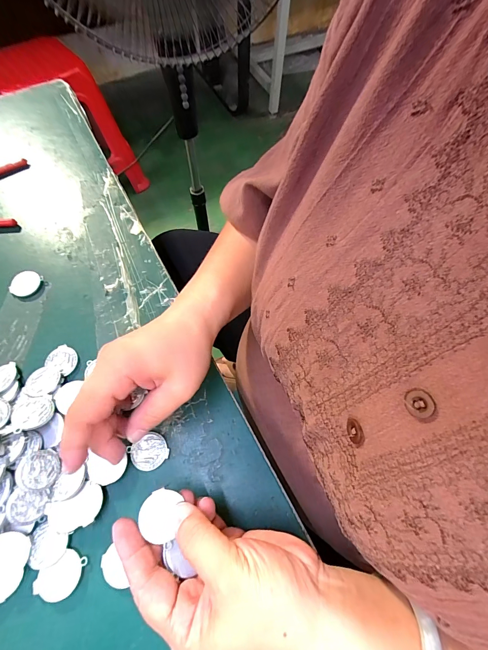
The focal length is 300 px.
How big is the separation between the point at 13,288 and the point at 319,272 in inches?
12.43

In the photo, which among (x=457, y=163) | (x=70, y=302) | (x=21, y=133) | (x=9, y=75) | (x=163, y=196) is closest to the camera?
(x=457, y=163)

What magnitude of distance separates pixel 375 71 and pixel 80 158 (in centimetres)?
39.0

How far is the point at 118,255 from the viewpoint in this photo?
13.27 inches

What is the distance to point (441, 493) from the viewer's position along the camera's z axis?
12.8 centimetres

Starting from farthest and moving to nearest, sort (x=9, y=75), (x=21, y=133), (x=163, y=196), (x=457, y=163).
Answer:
(x=163, y=196) → (x=9, y=75) → (x=21, y=133) → (x=457, y=163)

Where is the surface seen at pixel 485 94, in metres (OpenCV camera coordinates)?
(0.096, -0.092, 0.120)

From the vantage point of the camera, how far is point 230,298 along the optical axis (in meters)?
0.24

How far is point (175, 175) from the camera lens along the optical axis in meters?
1.45

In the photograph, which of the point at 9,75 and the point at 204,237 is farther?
the point at 9,75

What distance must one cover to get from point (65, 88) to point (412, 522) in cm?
65.2

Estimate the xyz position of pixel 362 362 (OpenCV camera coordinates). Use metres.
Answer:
(0.062, 0.020, 0.158)

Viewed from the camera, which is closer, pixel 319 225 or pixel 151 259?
pixel 319 225

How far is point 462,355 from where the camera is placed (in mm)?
126

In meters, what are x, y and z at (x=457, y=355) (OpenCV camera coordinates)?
(0.090, 0.013, 0.128)

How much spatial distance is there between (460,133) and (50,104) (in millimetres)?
558

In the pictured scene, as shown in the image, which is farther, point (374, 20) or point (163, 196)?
point (163, 196)

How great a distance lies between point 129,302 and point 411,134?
269 millimetres

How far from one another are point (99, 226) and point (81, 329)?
0.435 feet

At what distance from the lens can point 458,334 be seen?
0.13 meters

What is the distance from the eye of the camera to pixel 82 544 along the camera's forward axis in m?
0.23

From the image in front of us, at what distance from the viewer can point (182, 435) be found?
0.26 meters

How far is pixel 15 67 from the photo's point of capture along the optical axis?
940 millimetres
